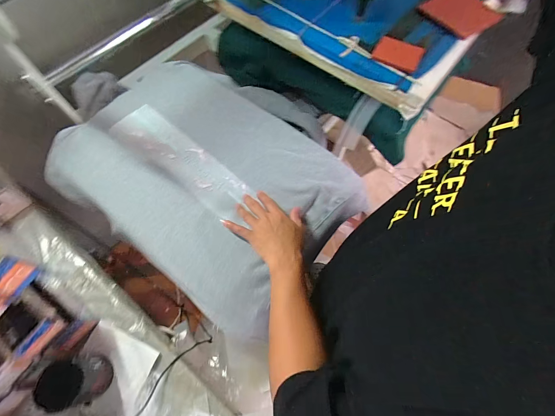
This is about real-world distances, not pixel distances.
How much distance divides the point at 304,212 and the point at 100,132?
49.4 centimetres

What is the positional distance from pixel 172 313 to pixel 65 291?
0.789m

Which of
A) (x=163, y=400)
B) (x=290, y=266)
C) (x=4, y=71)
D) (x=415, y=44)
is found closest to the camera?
(x=290, y=266)

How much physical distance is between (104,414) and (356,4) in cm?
99.2

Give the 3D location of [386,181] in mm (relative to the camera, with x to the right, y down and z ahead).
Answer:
(632, -154, 1601)

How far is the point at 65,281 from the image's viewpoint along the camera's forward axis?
0.637 m

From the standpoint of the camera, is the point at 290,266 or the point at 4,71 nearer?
the point at 290,266

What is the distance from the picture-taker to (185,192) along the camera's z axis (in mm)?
577

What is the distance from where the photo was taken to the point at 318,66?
638 millimetres

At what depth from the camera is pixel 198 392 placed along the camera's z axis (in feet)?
1.776

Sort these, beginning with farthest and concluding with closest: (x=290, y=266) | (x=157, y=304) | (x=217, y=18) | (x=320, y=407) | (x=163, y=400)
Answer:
(x=157, y=304), (x=217, y=18), (x=163, y=400), (x=290, y=266), (x=320, y=407)

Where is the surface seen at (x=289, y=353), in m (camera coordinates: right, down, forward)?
(0.015, 0.180, 0.341)

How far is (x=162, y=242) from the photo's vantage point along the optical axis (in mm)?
525

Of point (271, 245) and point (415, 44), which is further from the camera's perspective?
point (415, 44)

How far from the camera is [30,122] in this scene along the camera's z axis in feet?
2.564

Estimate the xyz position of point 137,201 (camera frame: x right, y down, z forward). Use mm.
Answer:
(-285, -13, 563)

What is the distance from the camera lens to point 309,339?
0.356 meters

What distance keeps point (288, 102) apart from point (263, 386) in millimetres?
735

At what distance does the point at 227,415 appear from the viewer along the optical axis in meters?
0.526

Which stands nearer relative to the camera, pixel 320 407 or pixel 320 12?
pixel 320 407

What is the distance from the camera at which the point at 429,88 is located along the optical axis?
1.838ft

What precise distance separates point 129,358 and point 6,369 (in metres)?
0.184

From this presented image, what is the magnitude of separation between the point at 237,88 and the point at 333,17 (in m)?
0.281
